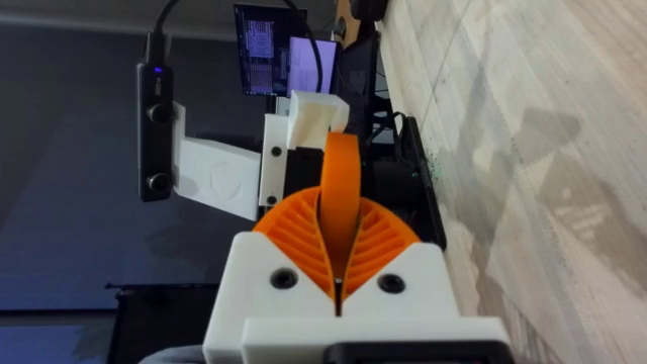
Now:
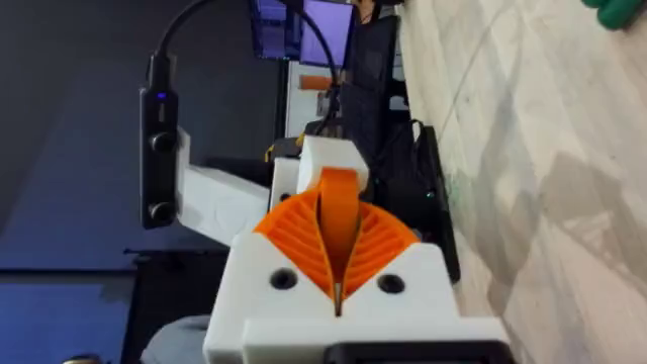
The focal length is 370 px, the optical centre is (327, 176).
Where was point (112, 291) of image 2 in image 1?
[90, 333]
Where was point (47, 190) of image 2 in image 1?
[27, 227]
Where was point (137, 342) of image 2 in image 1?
out of view
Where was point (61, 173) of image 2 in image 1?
[43, 209]
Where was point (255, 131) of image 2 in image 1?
hidden
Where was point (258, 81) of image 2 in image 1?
[246, 117]
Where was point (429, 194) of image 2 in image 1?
[413, 174]
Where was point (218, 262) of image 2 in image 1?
[205, 296]
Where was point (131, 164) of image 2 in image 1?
[117, 199]
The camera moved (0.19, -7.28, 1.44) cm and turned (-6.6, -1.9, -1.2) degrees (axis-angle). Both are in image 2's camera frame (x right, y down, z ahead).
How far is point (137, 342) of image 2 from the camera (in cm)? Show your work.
Same point in image 1: out of view, so can't triangulate
Estimated depth: about 167.0 cm
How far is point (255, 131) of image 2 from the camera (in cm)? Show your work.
Same point in image 1: hidden, so can't triangulate
Estimated depth: about 247.2 cm
